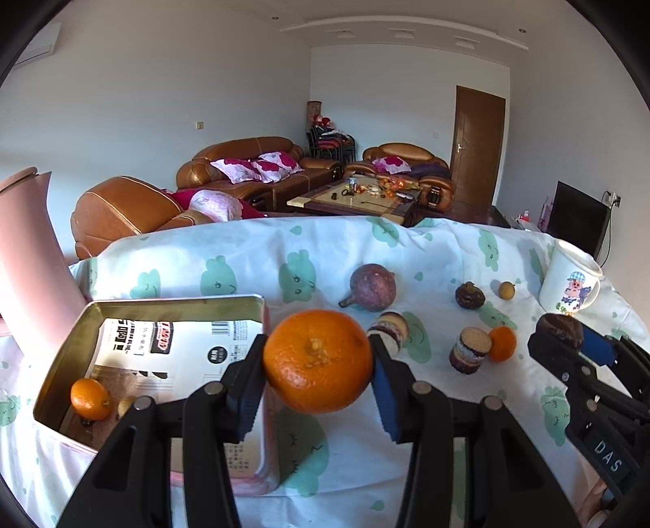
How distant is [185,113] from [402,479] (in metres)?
2.96

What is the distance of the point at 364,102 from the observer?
3463 millimetres

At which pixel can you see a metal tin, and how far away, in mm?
(171, 303), 198 mm

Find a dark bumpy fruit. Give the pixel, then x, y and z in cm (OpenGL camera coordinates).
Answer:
(469, 295), at (17.9, -2.0, -25.5)

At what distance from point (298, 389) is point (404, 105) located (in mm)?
4537

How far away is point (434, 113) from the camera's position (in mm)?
3122

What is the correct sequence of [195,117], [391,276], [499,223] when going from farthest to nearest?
[499,223] > [195,117] > [391,276]

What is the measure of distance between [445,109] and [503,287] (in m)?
4.32

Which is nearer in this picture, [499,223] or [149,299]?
[149,299]

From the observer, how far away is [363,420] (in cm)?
15.4

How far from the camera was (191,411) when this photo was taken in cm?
6.1

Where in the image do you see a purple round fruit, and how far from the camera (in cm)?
[372, 286], 23.5 cm

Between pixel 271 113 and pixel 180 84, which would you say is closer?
pixel 180 84

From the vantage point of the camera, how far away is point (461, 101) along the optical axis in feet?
9.23

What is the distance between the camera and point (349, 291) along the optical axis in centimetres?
27.7

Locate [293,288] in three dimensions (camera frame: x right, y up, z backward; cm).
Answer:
(-2.8, -1.2, -27.2)

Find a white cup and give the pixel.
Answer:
[571,280]

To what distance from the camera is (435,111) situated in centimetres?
309.4

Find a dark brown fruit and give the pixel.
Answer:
[559, 325]

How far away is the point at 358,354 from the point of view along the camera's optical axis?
9.2 cm

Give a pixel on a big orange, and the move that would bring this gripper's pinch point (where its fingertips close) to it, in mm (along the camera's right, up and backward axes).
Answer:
[318, 360], offset (0, 4, 43)

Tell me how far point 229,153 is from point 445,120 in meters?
3.40

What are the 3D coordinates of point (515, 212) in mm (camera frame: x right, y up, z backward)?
(2804, 927, -2619)
